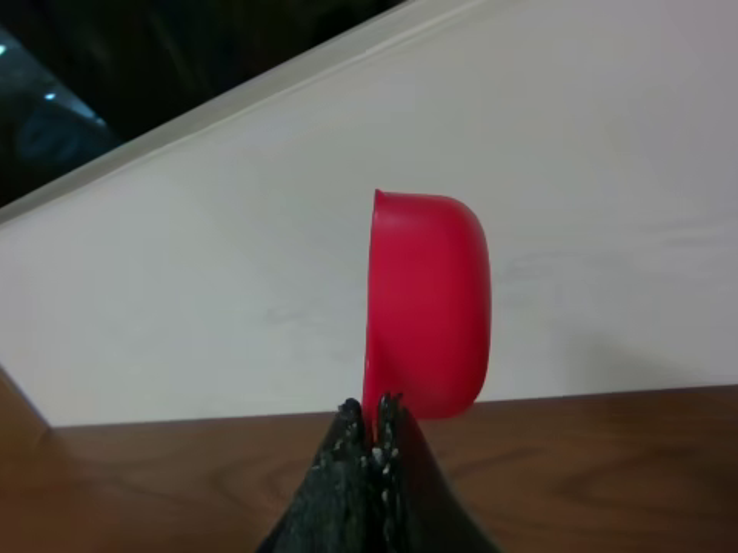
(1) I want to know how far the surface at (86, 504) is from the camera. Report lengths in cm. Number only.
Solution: 65.3
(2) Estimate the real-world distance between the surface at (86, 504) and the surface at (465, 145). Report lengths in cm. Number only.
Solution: 66.0
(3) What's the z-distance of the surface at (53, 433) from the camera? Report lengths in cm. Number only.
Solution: 89.7
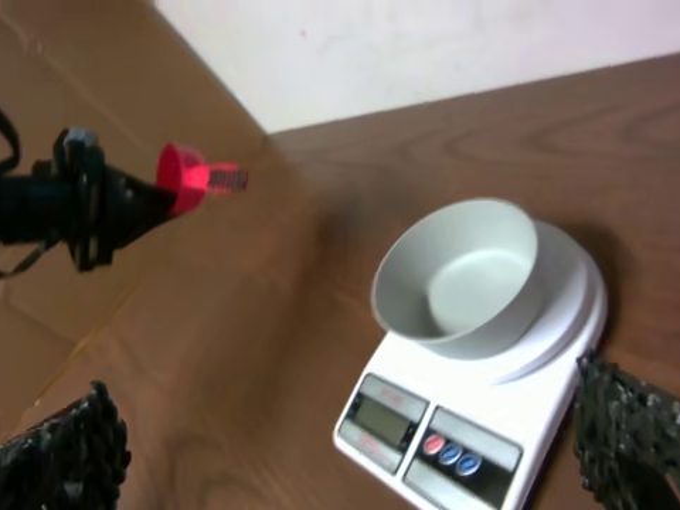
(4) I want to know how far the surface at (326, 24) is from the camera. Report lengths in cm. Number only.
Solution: 67.9
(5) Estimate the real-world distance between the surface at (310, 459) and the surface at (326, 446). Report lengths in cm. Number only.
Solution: 1.7
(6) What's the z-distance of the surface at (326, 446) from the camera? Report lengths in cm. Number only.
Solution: 38.0
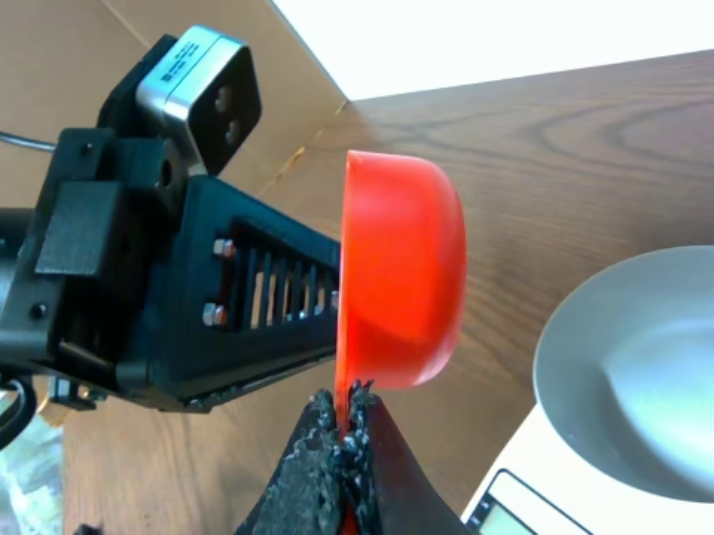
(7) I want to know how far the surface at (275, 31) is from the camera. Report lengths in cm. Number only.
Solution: 87.5
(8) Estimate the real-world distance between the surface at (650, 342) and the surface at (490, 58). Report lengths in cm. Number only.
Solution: 47.5
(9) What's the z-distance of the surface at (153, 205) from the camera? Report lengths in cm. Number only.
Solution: 12.8
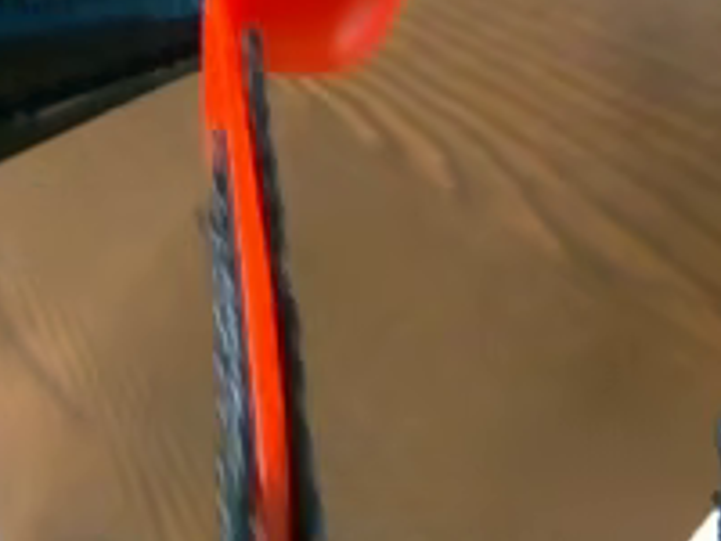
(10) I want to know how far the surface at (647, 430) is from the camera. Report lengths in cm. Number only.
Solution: 35.7
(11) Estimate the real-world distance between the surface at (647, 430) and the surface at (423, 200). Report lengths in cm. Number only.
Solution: 16.0
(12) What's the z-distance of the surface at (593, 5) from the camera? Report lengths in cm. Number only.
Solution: 49.4
